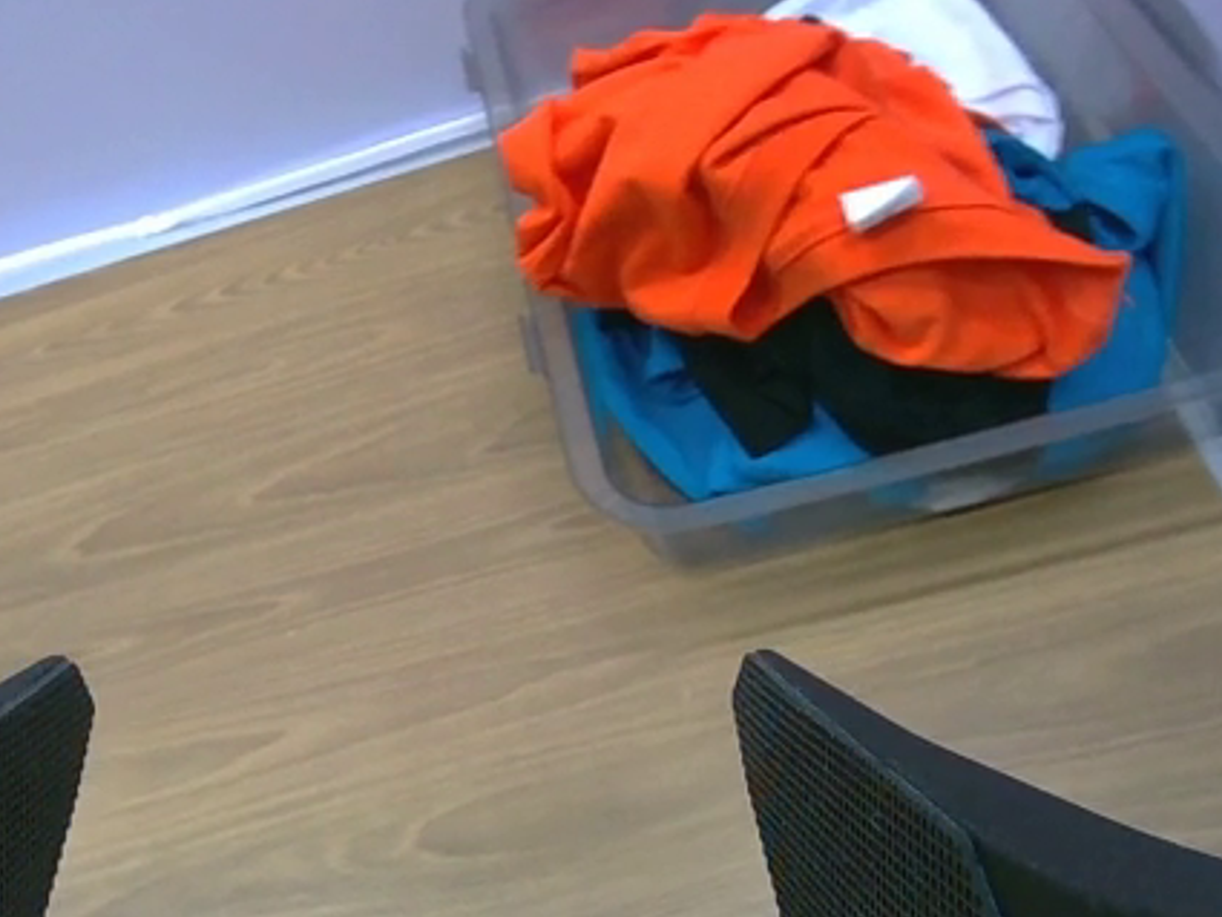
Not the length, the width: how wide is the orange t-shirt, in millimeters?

105 millimeters

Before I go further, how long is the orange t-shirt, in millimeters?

222 millimeters

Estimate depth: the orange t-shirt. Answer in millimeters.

443 millimeters

